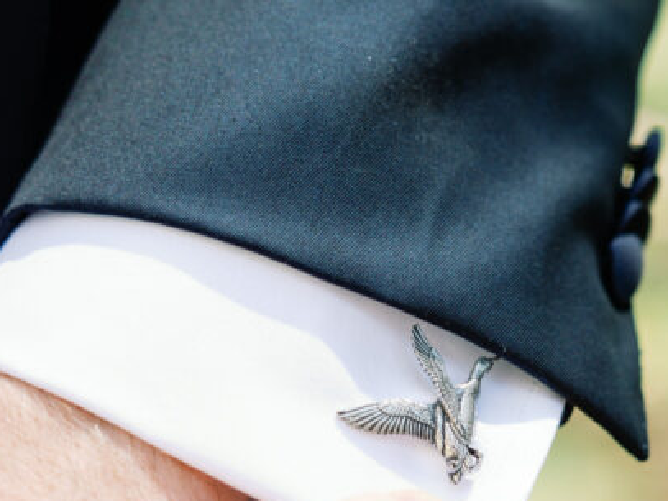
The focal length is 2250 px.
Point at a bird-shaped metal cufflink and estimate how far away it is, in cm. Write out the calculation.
Position in the image: (432, 414)
Endpoints: (340, 409), (473, 418)
Apparent size = √((473 - 340)² + (418 - 409)²) = 133 px
Actual size ≈ 2.2 cm
Depth = focal length × actual size / apparent size = 2250 × 2.2 / 133 = 37.2 cm
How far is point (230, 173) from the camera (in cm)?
36.3
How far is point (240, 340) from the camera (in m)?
0.36
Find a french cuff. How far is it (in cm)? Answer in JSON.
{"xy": [243, 373], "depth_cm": 36.3}
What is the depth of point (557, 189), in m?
0.39
